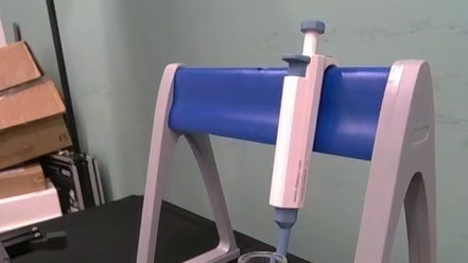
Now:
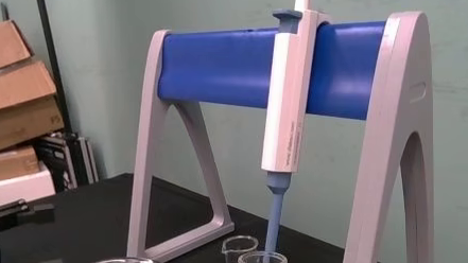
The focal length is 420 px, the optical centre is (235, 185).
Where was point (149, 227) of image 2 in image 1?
[156, 252]
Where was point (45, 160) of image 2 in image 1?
[51, 177]
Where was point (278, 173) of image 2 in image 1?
[285, 209]
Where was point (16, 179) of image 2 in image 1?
[23, 196]
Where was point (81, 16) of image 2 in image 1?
[92, 38]
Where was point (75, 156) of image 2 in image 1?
[83, 176]
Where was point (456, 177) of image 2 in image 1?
[460, 206]
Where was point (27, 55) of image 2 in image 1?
[37, 75]
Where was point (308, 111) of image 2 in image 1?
[315, 150]
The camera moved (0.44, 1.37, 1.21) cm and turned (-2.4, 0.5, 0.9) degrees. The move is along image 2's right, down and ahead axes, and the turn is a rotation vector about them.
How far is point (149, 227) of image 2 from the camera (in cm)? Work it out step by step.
Match in image 1: (156, 252)
Lens distortion: small
With the camera's turn undone = (156, 252) rotated by (2.4, -0.5, -0.9) degrees = (154, 235)
Parallax in y = 235 - 227 = 8 px, too small to triangulate
Depth by eye ≈ 64.0 cm
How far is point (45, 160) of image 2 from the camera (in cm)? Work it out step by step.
Match in image 1: (51, 177)
Lens distortion: small
With the camera's turn undone = (51, 177) rotated by (2.4, -0.5, -0.9) degrees = (46, 162)
Parallax in y = 162 - 160 = 2 px, too small to triangulate
Depth by eye ≈ 184.1 cm
